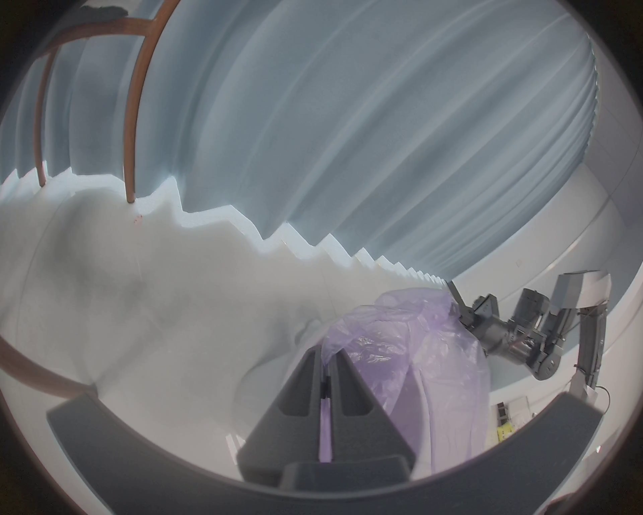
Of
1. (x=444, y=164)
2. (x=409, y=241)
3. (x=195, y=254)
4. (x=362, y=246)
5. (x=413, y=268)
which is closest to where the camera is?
(x=195, y=254)

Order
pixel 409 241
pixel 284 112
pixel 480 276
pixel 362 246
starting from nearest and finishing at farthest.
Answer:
pixel 284 112 < pixel 362 246 < pixel 409 241 < pixel 480 276

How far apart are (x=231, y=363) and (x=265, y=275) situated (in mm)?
229

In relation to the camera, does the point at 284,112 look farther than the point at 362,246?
No

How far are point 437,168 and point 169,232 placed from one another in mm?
758

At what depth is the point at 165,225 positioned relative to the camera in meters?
0.325

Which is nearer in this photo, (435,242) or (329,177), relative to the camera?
(329,177)

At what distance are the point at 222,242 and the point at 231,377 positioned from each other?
31.1 centimetres

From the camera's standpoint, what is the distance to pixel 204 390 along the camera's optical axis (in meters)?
0.214

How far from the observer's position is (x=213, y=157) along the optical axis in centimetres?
29.0

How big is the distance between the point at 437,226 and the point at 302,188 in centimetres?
72.8

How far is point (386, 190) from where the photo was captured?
53.3 cm

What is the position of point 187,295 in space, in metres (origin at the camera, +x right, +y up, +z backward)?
(-0.265, -0.074, -0.290)

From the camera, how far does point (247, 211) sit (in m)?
0.458

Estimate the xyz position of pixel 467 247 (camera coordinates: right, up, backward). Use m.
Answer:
(1.147, 0.082, -1.104)

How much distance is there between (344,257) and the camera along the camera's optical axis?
72.7 cm

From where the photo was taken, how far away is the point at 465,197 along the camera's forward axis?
0.593 m

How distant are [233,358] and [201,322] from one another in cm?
9.3

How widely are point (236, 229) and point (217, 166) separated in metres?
0.187

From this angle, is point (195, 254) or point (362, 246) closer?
point (195, 254)

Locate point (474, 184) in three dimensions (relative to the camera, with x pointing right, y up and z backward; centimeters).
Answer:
(60.8, 29.3, -51.3)

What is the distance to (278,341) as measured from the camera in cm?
36.0

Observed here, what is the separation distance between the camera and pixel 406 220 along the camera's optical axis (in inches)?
26.93
